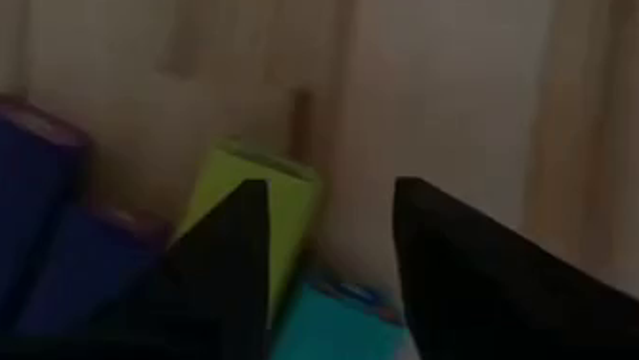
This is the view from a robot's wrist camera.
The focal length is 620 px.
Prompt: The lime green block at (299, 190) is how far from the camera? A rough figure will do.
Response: 12 centimetres.

